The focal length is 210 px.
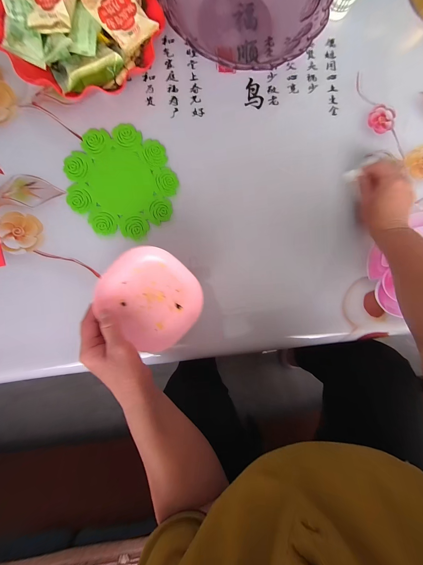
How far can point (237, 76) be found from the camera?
0.361 metres

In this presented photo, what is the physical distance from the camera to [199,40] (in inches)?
13.78

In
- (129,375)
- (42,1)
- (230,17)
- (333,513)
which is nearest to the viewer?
(333,513)

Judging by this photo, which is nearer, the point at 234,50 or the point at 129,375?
the point at 129,375

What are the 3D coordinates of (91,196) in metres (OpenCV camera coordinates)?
(-0.195, -0.140, 0.345)

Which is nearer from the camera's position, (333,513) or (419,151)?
(333,513)

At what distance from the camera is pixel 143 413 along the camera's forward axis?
10.04 inches

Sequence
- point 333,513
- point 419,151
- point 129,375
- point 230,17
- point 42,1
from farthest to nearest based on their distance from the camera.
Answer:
point 419,151, point 230,17, point 42,1, point 129,375, point 333,513

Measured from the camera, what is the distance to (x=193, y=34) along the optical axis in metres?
0.347

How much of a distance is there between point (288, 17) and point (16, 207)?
541 mm

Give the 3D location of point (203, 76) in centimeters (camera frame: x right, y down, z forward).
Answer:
(-1.3, -34.4, 35.6)

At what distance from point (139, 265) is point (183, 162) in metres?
0.194

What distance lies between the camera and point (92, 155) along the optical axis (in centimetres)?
34.3

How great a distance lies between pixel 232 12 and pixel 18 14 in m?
0.319

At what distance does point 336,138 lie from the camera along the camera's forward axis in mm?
382

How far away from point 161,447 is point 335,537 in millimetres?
184

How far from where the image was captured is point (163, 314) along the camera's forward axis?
0.306m

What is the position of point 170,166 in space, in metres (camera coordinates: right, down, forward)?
(-0.068, -0.192, 0.354)

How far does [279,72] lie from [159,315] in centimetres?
45.7

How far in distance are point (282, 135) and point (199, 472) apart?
1.752 ft

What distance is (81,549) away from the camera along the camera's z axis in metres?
0.406

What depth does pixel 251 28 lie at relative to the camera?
14.16 inches

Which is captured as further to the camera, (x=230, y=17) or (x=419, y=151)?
(x=419, y=151)
